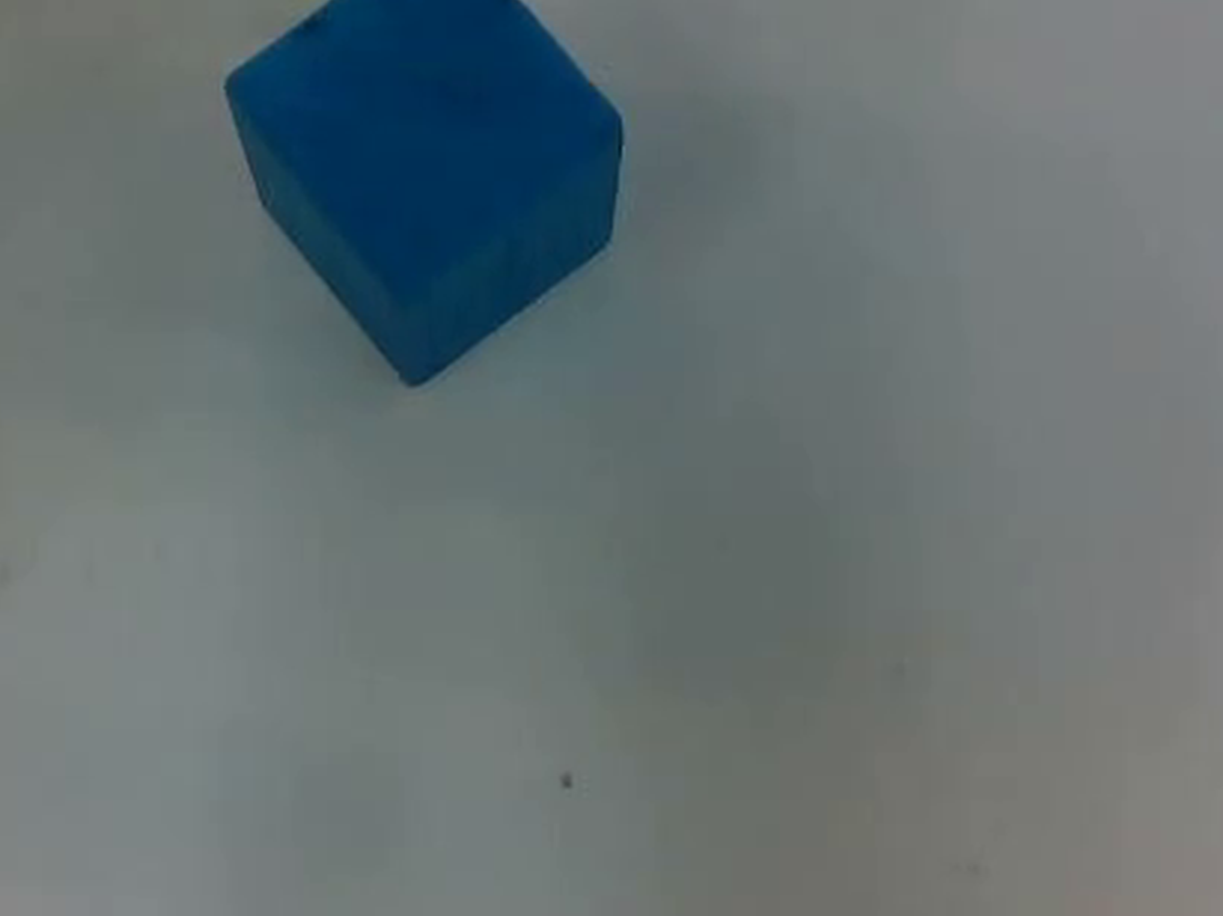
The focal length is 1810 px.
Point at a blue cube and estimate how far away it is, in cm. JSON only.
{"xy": [424, 147], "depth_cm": 30.5}
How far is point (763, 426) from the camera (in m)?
0.346
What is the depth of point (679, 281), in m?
0.353
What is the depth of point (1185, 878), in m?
0.324
